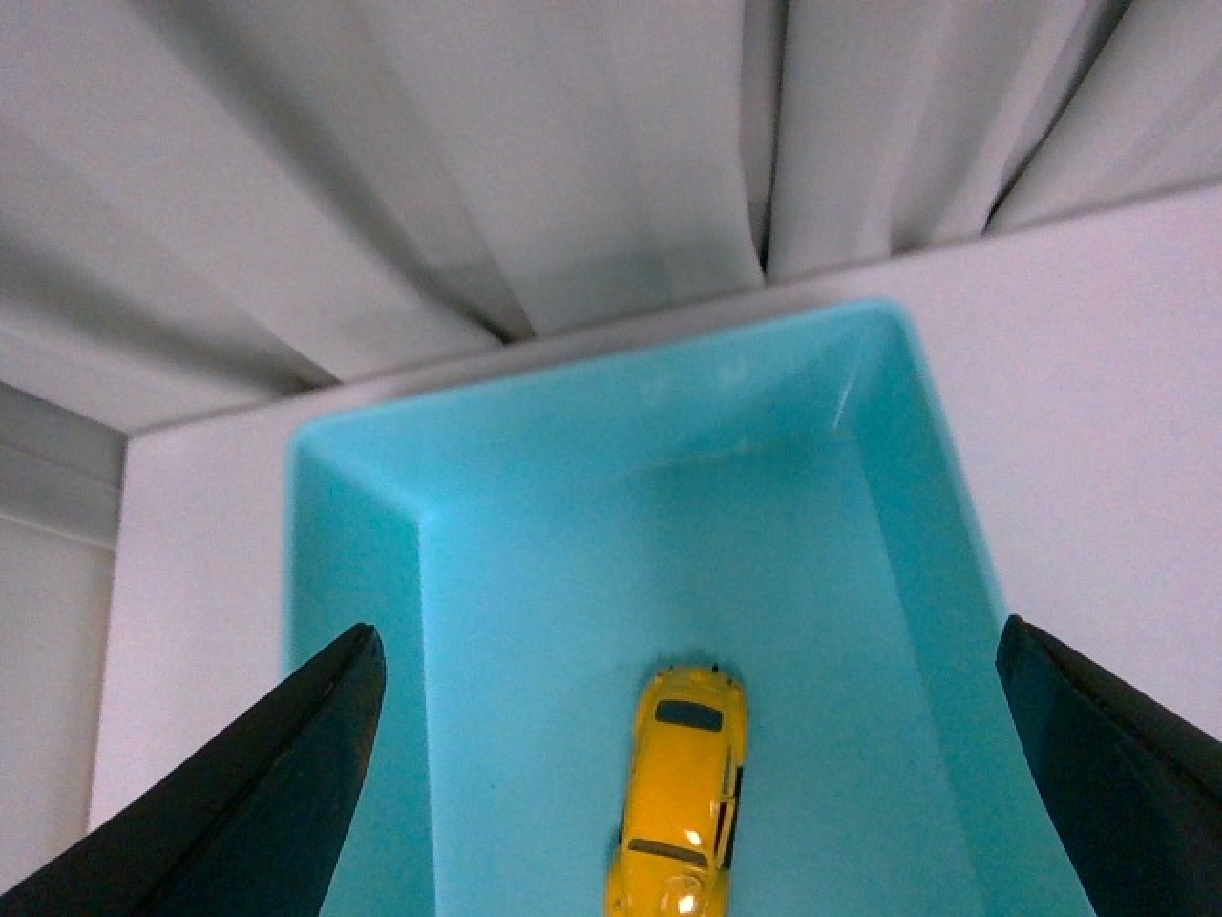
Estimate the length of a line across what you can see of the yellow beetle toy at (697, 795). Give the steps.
Physical size ≈ 4.3 cm
Endpoints: (626, 787), (738, 800)
Apparent size = √((738 − 626)² + (800 − 787)²) = 113 px
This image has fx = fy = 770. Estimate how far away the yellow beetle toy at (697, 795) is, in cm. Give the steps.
Depth = focal length × physical size ÷ apparent size = 770 × 4.3 ÷ 113 = 29.3 cm
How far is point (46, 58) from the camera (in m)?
0.199
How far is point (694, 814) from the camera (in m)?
0.283
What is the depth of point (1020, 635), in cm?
9.8
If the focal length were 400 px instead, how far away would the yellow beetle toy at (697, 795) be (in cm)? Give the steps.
Depth = focal length × physical size ÷ apparent size = 400 × 4.3 ÷ 113 = 15.2 cm
